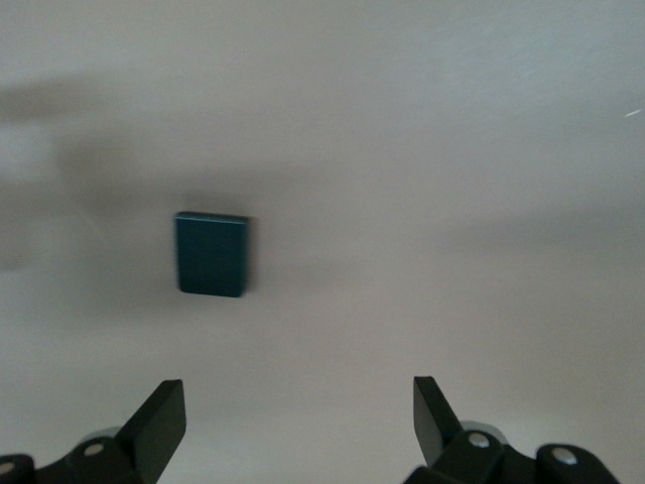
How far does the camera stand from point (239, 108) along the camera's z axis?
358 millimetres

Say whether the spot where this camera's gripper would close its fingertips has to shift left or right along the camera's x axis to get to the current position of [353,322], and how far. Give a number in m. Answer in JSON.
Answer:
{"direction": "right", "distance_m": 0.041}

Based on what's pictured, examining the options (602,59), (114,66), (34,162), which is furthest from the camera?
(34,162)

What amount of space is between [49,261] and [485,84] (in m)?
0.47

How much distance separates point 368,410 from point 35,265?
1.322 ft

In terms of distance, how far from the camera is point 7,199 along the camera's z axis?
400 mm

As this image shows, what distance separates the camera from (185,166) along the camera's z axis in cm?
37.8

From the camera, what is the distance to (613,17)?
31.5 cm

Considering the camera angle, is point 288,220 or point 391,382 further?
point 391,382

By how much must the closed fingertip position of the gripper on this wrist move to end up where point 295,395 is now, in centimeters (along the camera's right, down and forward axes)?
(-2.3, 11.6, 28.5)

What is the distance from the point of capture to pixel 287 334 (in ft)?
1.40

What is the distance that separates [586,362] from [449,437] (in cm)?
38.8

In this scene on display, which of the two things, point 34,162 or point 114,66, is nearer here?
point 114,66

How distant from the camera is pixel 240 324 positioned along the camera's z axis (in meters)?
0.42

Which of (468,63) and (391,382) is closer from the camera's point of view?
(468,63)

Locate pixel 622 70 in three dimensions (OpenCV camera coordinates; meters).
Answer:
(0.250, -0.146, 0.325)

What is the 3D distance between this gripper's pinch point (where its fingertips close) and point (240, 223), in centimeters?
23.3

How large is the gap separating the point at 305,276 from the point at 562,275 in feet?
0.84

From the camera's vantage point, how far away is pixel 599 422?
42.9 cm

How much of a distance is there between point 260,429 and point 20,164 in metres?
0.39

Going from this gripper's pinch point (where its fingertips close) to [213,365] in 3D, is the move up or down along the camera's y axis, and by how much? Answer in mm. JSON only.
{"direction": "down", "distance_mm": 79}

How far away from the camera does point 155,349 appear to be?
1.449 ft

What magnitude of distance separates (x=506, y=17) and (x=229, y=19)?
234mm

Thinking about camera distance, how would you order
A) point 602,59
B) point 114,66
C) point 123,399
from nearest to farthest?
1. point 602,59
2. point 114,66
3. point 123,399

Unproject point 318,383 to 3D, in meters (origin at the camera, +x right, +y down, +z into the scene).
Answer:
(-0.007, 0.159, 0.441)

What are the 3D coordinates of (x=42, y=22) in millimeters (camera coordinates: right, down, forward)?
(-253, -198, 347)

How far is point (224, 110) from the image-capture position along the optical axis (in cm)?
35.9
